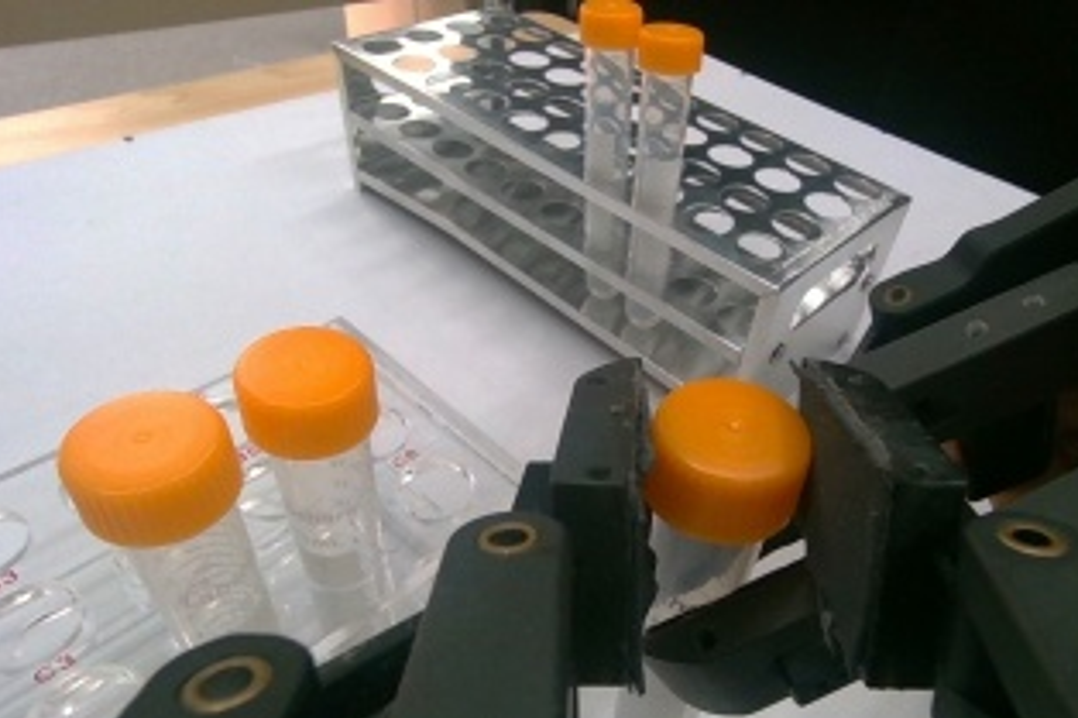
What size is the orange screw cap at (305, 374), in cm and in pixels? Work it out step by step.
Physical span ≈ 2.1 cm
Opposite edges: (305, 328), (305, 458)
Apparent span = 458 - 328 = 130 px
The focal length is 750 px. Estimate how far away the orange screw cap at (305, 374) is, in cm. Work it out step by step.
Distance = focal length · physical span / apparent span = 750 · 2.1 / 130 = 12.1 cm
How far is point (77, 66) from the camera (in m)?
1.868
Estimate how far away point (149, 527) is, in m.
0.100
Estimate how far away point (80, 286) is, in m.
0.304
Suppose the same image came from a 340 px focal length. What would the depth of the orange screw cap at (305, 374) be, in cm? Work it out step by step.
Distance = focal length · physical span / apparent span = 340 · 2.1 / 130 = 5.5 cm
